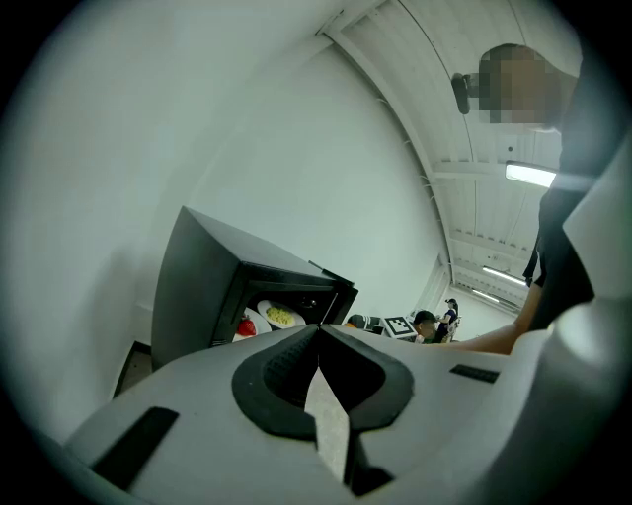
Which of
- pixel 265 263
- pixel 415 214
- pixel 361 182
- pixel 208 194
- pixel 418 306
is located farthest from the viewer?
pixel 418 306

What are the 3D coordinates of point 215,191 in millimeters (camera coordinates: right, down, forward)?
(-521, -313, 659)

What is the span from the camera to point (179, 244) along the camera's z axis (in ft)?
0.851

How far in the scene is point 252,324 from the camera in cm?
27.0

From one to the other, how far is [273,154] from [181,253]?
76.8 cm

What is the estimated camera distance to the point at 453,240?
91.23 inches

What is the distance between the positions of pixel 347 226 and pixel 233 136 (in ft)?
3.204

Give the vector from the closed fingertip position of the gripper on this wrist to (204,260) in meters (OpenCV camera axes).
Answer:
(-0.163, -0.041, 0.069)

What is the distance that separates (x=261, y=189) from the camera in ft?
2.565

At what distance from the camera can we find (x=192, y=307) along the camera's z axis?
0.175 metres

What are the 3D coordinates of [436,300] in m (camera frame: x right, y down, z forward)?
(3.328, 1.342, 3.347)

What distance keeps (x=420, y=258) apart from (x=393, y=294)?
78.9 cm

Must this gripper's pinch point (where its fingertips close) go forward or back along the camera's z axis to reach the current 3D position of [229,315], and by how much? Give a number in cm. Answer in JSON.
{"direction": "forward", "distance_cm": 3.9}

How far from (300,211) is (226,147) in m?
0.569

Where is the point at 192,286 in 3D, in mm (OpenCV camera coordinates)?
(-188, 53, 185)

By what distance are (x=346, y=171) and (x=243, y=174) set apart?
2.388ft

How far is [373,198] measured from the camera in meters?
1.256

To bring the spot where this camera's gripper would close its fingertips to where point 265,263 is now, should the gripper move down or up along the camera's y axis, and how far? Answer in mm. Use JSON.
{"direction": "up", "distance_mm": 38}

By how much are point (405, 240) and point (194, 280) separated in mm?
2035

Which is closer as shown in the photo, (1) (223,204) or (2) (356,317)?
(1) (223,204)

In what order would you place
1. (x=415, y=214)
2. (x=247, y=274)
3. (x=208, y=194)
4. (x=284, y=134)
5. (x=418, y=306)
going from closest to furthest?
(x=247, y=274)
(x=208, y=194)
(x=284, y=134)
(x=415, y=214)
(x=418, y=306)

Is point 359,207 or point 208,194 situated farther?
point 359,207

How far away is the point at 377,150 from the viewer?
3.756 ft

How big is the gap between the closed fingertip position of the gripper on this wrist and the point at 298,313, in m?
0.387

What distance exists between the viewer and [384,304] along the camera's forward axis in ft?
6.177

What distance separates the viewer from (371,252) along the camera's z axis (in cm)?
142.5

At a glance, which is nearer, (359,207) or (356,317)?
(359,207)
